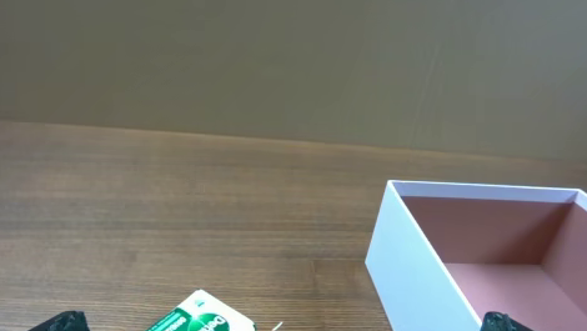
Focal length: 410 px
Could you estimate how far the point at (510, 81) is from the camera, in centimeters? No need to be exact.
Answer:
The point at (510, 81) sits about 62cm away.
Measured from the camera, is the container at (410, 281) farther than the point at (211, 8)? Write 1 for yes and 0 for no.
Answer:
0
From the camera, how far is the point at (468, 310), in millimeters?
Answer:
I'd estimate 224mm.
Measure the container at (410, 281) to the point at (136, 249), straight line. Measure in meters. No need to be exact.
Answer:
Just about 0.24m.
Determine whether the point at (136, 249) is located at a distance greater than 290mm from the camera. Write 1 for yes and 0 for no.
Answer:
1
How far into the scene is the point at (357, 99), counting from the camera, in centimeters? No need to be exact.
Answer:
It's about 61cm away.
